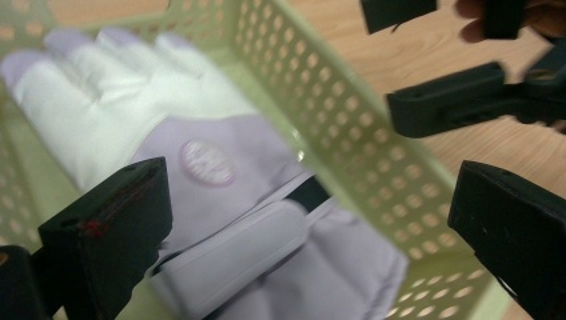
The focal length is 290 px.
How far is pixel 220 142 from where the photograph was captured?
0.533ft

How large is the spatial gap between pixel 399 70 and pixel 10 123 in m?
0.376

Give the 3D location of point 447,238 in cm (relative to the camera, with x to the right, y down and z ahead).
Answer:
(10.2, 4.8, 17.9)

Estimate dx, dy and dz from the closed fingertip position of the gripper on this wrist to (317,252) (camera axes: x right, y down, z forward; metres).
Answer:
(0.007, 0.038, 0.028)

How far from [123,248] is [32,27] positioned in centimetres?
20.7

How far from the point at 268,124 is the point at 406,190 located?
99 millimetres

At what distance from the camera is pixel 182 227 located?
130 millimetres

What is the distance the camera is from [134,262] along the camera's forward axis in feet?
0.229

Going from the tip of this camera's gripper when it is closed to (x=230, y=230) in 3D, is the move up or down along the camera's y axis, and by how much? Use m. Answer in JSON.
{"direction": "down", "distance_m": 0.025}

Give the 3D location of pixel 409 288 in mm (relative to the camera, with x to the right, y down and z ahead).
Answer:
(82, 84, 189)

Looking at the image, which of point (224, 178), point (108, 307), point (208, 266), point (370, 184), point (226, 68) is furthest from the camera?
point (226, 68)

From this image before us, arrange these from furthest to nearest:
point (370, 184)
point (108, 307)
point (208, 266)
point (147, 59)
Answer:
point (370, 184), point (147, 59), point (208, 266), point (108, 307)

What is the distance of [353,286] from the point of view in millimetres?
133

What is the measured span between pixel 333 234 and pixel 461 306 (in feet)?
0.246

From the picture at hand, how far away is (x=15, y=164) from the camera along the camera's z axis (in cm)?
18.5

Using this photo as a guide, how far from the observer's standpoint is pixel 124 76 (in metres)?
0.159

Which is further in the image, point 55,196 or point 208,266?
point 55,196

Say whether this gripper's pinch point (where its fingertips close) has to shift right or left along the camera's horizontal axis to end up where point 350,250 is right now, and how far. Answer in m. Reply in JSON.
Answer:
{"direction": "right", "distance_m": 0.024}

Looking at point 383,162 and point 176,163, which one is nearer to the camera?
point 176,163

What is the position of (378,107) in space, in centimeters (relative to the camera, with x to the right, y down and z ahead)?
(6.0, -3.4, 18.4)

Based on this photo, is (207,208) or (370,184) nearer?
(207,208)

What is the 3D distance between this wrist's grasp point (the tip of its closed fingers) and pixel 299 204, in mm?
43

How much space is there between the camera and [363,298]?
5.11 inches

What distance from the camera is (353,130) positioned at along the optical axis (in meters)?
0.206

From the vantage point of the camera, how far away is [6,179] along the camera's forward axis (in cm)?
16.6

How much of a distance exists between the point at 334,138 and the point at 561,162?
309mm
